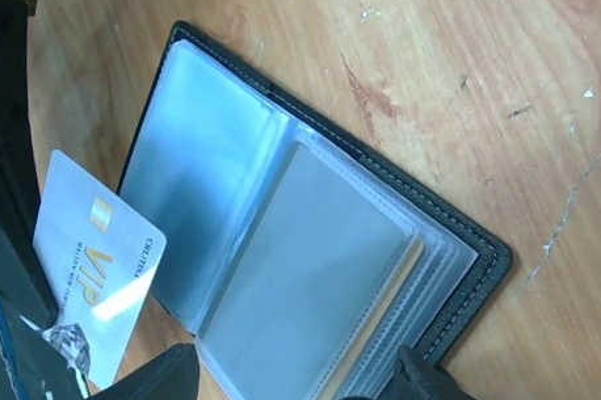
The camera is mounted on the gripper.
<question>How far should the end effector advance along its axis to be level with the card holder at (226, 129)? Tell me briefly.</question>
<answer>3.5 inches more.</answer>
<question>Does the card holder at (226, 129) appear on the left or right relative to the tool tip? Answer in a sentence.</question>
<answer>Pretty sure it's left.</answer>
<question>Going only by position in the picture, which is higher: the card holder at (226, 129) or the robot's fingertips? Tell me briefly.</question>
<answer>The card holder at (226, 129) is higher in the picture.</answer>
